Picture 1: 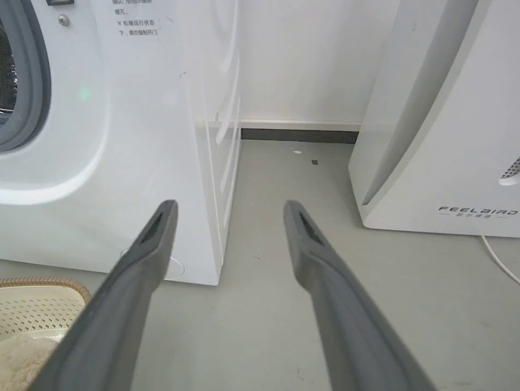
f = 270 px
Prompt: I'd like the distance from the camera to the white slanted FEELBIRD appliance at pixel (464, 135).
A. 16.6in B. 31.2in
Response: A. 16.6in

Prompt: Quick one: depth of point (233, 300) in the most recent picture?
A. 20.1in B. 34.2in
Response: A. 20.1in

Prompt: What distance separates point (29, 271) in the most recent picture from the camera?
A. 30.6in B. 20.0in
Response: B. 20.0in

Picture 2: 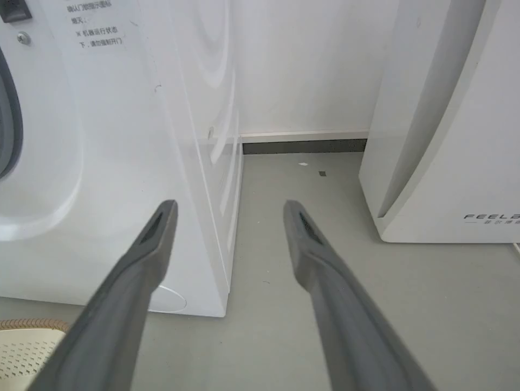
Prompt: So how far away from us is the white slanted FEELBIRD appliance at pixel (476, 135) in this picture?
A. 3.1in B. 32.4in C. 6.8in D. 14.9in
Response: D. 14.9in

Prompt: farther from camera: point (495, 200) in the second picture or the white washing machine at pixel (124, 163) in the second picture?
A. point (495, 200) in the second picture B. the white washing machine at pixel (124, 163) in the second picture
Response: A. point (495, 200) in the second picture

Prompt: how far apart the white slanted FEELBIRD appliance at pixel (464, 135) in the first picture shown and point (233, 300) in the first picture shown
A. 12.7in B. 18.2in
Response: B. 18.2in

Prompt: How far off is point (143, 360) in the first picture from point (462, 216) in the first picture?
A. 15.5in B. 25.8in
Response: B. 25.8in

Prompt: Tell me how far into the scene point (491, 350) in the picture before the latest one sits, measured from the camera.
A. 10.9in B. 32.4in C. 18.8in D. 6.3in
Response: C. 18.8in

